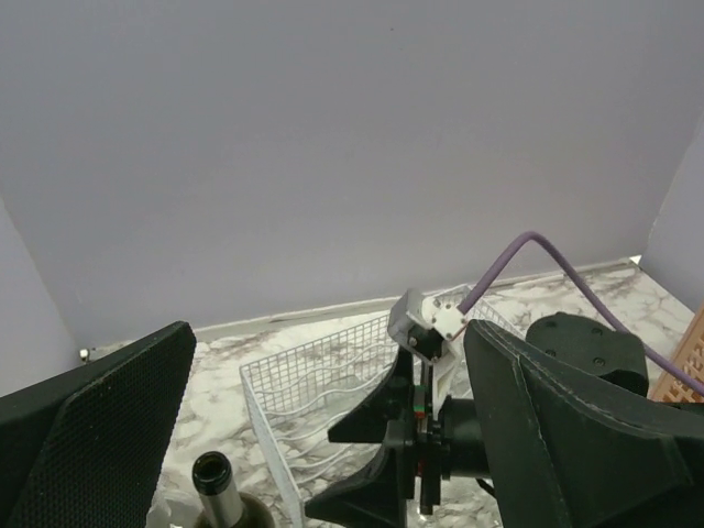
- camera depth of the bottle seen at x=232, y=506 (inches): 14.6
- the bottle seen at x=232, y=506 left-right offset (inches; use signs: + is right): -3.4
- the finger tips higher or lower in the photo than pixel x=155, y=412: higher
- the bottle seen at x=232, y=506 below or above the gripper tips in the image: below
